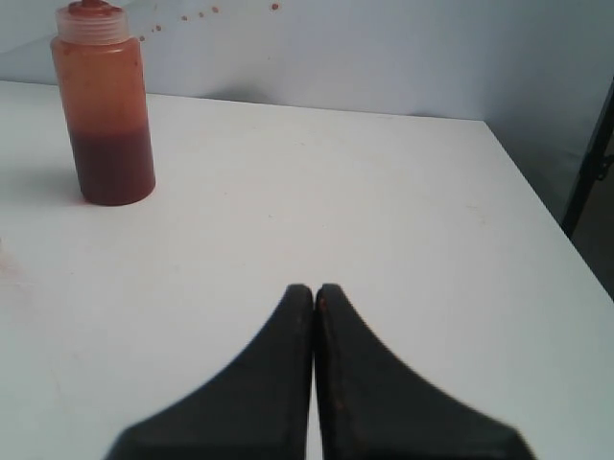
The surface at (173, 402) and the surface at (578, 161): which of them is farther from the lens?
=> It would be the surface at (578, 161).
Which object lies further away from the lens, the bottle at (106, 106) or the spot at (590, 163)?
=> Farther: the spot at (590, 163)
Check whether the surface at (539, 249) lies at a greater depth than the surface at (585, 362). True or false?
=> True
Depth to the surface at (452, 415), please.
=> That's 61 mm.
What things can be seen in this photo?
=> A reddish bottle, a white tabletop, a pale grey wall behind it and the dark tips of the gripper are in view.
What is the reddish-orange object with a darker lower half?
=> A plastic bottle
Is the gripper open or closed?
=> The gripper is closed or very nearly closed.
